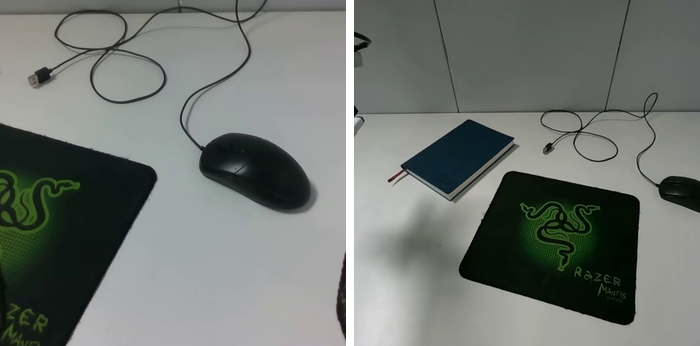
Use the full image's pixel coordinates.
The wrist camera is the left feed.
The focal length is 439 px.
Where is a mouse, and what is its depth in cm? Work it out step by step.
Position in the image: (255, 169)
Opposite edges: (207, 144), (311, 196)
Size in pixels = √((311 - 207)² + (196 - 144)²) = 116 px
Physical size ≈ 11.2 cm
Depth = focal length · physical size / size in pixels = 439 · 11.2 / 116 = 42.4 cm
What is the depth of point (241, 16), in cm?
62.8
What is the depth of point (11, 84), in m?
0.58
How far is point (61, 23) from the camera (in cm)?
65.9
